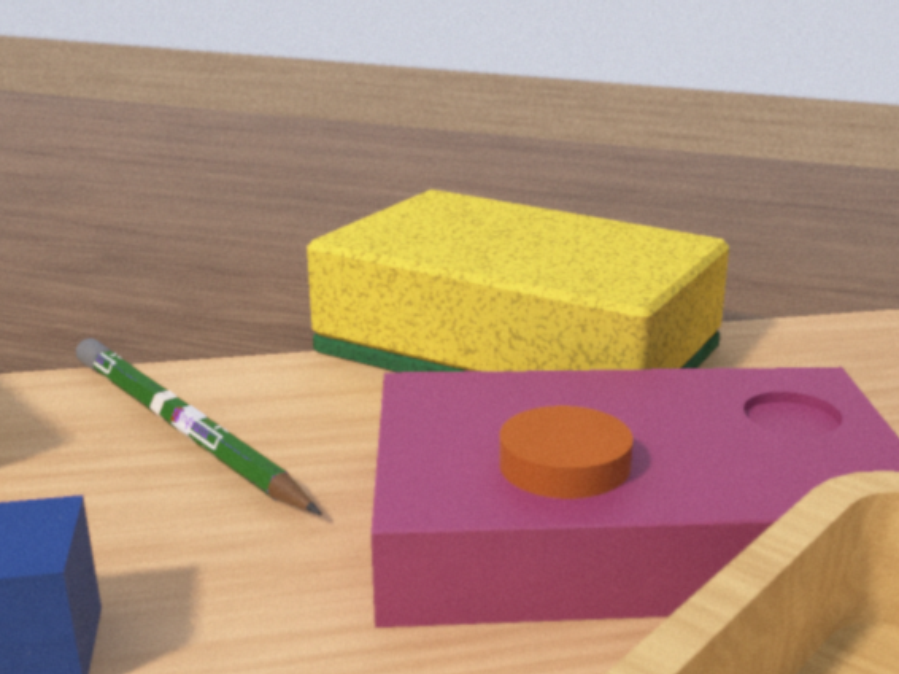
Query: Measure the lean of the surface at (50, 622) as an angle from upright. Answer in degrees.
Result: 0
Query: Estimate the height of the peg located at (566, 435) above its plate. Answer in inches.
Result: 0.3
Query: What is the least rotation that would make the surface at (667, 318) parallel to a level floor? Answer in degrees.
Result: 90
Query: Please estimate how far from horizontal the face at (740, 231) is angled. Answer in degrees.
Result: 0
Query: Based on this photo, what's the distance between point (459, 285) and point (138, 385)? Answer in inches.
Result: 3.7
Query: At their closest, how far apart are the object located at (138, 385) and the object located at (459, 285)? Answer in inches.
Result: 2.1
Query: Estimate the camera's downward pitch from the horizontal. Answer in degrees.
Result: 23
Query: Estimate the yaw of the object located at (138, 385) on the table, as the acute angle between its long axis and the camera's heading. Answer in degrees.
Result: 39
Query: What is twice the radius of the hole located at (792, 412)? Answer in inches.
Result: 1.0
